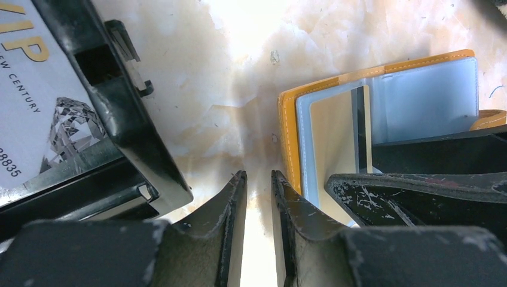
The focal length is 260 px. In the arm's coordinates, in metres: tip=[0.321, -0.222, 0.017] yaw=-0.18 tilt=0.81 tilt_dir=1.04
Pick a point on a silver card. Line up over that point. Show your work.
Silver card: pixel (36, 89)
Where the gripper would land: (253, 174)
Offset right in the image: about -0.093 m
Offset up in the image: about 0.045 m
Image right, in the arm's axes = (cos(yaw), sin(yaw)) = (cos(-0.18), sin(-0.18)) = (0.984, -0.179)
Image up, in the arm's axes = (-sin(yaw), cos(yaw)) = (0.179, 0.984)
Move = offset right * image right + offset up * image up = -0.093 * (0.984, -0.179) + 0.045 * (0.179, 0.984) = (-0.083, 0.061) m
New position = tip + move = (0.321, -0.222) + (-0.083, 0.061) = (0.238, -0.161) m
Distance to move = sqrt((-0.083)^2 + 0.061^2) = 0.103 m
Lined up before moving (within 0.02 m)? 0.103 >= 0.02, so no
